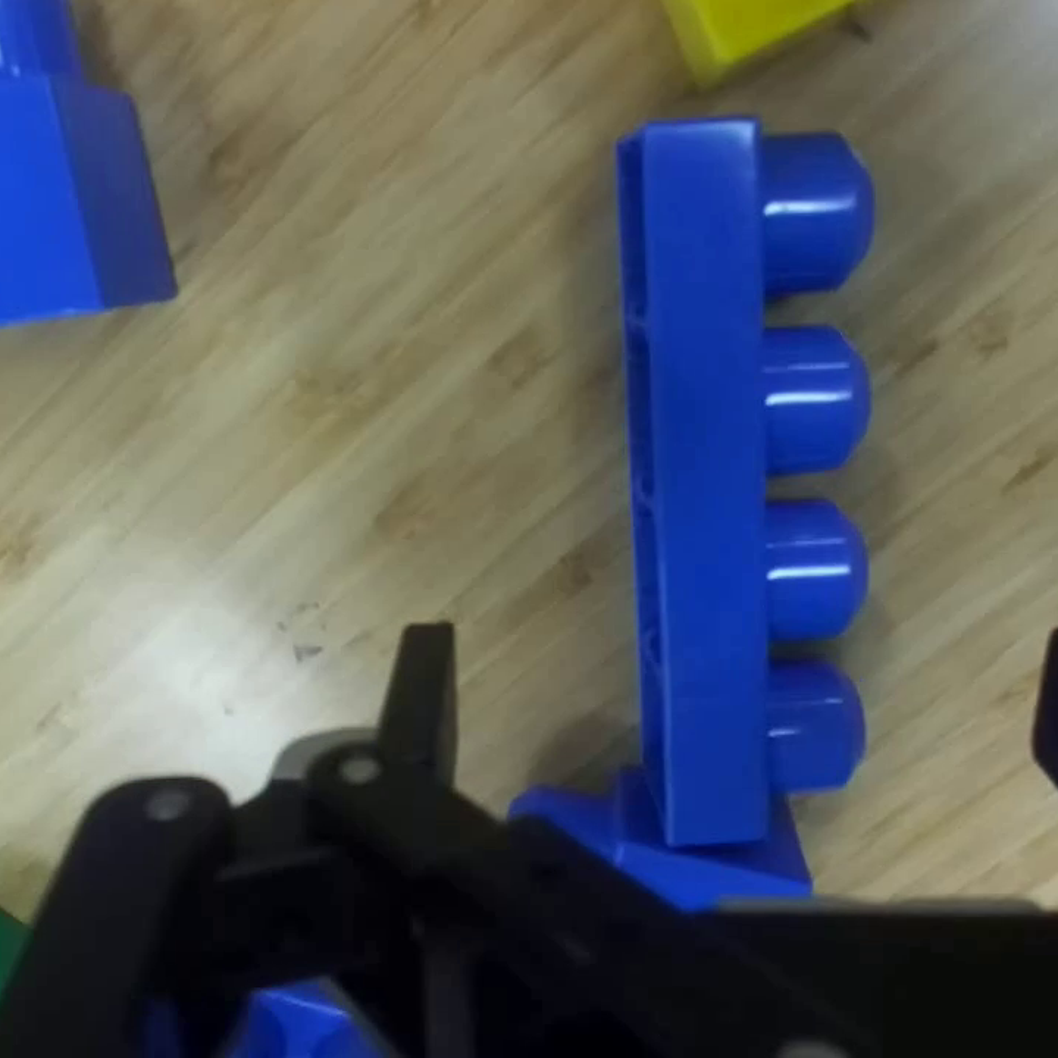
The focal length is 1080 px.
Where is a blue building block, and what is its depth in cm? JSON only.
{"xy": [747, 203], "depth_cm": 16.0}
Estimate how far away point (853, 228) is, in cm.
16.6
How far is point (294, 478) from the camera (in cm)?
21.0
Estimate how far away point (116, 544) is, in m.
0.217
